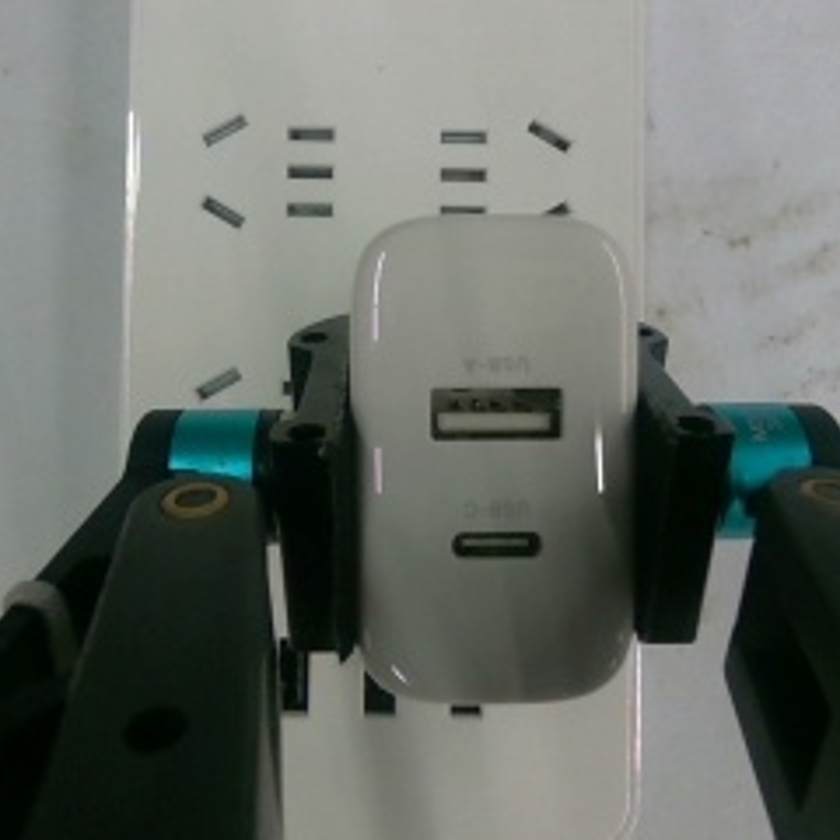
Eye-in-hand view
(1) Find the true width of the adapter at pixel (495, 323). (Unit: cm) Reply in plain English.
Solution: The breadth of the adapter at pixel (495, 323) is about 3.3cm.
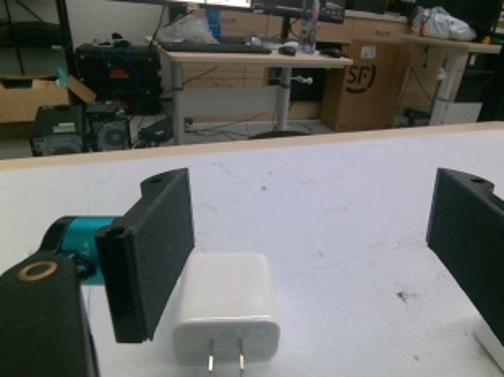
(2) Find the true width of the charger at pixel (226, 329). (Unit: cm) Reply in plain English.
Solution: The breadth of the charger at pixel (226, 329) is about 4.4cm.
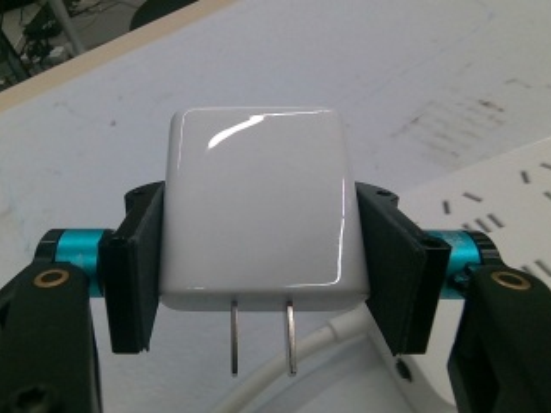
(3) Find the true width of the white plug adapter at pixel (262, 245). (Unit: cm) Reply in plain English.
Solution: The breadth of the white plug adapter at pixel (262, 245) is about 5.0cm.
